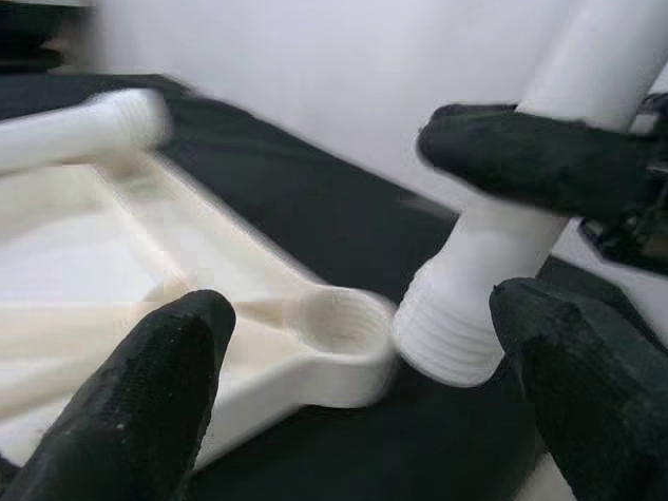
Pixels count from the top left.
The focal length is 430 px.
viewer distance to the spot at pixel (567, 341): 72 mm
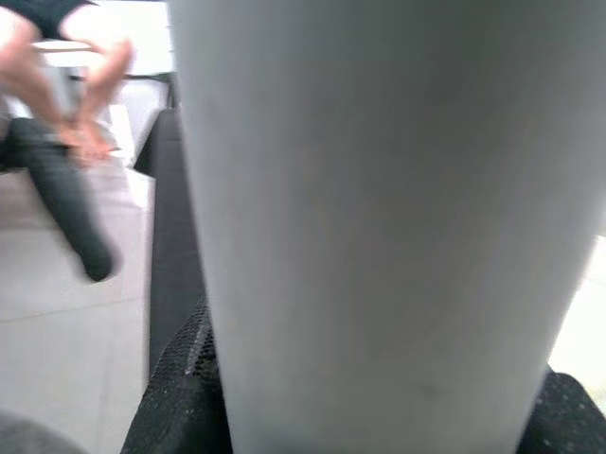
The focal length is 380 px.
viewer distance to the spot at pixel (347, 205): 50 mm
